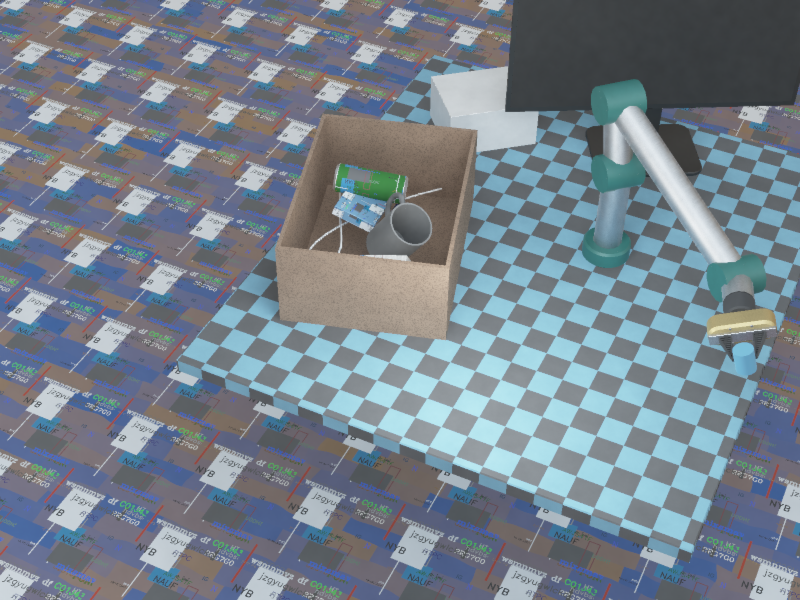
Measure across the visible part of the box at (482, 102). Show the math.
Real size ~ 17.5 cm
Edge pixels: (478, 70), (489, 149)
Size in pixels = sqrt((489 - 478)**2 + (149 - 70)**2) = 80 px
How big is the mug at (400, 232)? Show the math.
Real size ~ 10.2 cm
Edge pixels: (388, 254), (416, 205)
Size in pixels = sqrt((416 - 388)**2 + (254 - 205)**2) = 56 px
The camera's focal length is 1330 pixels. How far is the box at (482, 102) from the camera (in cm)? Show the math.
Depth = focal length * real size / size in pixels = 1330 * 17.5 / 80 = 290.9 cm
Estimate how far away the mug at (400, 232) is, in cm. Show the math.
Depth = focal length * real size / size in pixels = 1330 * 10.2 / 56 = 242.2 cm
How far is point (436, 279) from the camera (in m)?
2.264
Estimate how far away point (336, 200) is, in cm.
263.7
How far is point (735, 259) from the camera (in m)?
2.250
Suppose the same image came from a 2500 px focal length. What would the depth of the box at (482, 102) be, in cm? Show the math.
Depth = focal length * real size / size in pixels = 2500 * 17.5 / 80 = 546.9 cm
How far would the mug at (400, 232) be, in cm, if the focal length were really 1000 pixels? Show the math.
Depth = focal length * real size / size in pixels = 1000 * 10.2 / 56 = 182.1 cm
